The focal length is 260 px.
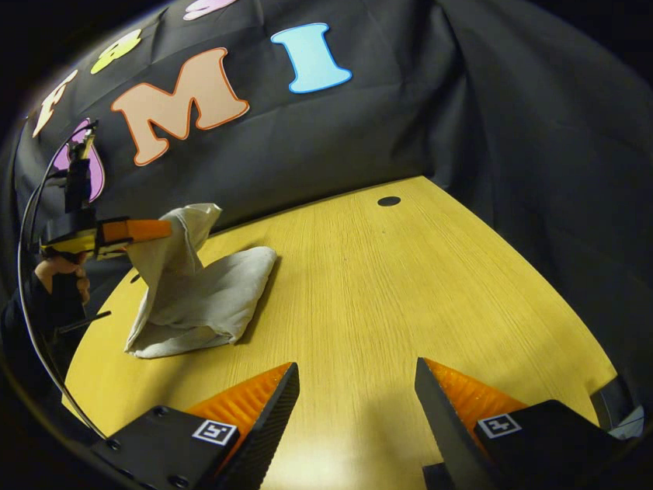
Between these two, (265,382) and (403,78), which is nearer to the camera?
(265,382)

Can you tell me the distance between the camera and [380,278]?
36.7 cm

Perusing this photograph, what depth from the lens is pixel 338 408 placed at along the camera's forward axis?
20.3 centimetres

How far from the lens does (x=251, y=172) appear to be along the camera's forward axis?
66.9cm

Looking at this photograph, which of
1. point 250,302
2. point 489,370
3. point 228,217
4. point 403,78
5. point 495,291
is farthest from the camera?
point 228,217

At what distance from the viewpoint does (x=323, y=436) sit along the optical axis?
17.7cm

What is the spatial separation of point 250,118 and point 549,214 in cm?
90.9

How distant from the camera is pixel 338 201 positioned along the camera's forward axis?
0.702 metres

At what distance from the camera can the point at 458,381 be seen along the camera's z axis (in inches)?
3.88

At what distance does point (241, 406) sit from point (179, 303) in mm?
410

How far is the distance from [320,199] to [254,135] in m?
0.300

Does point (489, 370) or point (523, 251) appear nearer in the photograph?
point (489, 370)

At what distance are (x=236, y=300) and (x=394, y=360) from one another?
0.256 meters

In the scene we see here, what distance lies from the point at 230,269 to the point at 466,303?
1.369 feet

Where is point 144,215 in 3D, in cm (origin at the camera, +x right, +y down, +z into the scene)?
(-62.6, -12.7, 68.0)

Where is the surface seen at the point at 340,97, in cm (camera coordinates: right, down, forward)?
(2.4, -44.5, 55.2)

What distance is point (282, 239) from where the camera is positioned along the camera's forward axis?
596 mm

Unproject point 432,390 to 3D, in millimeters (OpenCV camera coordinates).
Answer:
(54, 86, 100)

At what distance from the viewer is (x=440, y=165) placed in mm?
684

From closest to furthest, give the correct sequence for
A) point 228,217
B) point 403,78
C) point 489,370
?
point 489,370, point 403,78, point 228,217

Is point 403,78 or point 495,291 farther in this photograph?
point 403,78

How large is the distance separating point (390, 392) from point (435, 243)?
11.51 inches

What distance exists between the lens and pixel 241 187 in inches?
27.28
